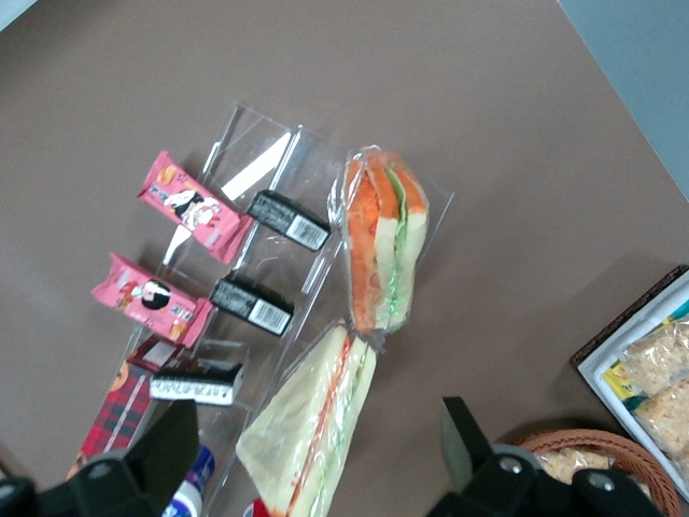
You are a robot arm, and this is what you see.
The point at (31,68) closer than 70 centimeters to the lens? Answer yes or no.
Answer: Yes.
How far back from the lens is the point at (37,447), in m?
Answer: 0.516 meters.
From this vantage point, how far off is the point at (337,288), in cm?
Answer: 51.5 centimeters or so.
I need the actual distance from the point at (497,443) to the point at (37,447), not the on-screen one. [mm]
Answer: 595 millimeters
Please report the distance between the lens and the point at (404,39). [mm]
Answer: Looks like 489 millimeters.
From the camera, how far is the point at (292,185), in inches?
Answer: 19.7 inches.
